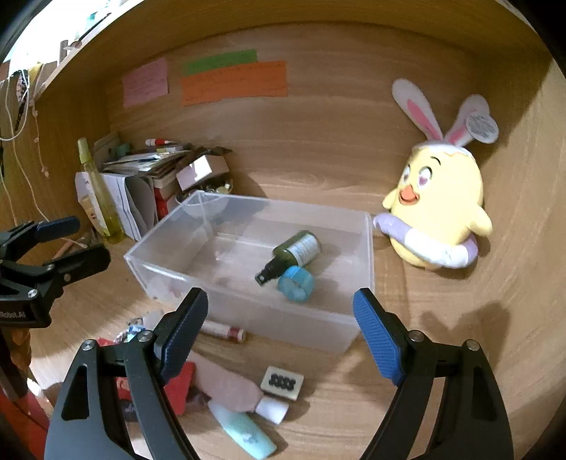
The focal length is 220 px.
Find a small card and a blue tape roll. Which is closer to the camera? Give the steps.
Small card: at (282, 382), depth ≈ 15.9 cm
Blue tape roll: at (296, 282), depth ≈ 23.1 cm
Comparison: 15.9 < 23.1
Closer: small card
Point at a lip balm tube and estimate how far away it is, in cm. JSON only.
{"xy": [223, 331], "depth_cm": 20.6}
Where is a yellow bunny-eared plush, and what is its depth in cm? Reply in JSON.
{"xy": [438, 209], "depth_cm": 20.6}
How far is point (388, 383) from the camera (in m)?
0.16
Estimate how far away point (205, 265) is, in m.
0.30
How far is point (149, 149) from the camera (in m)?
0.36
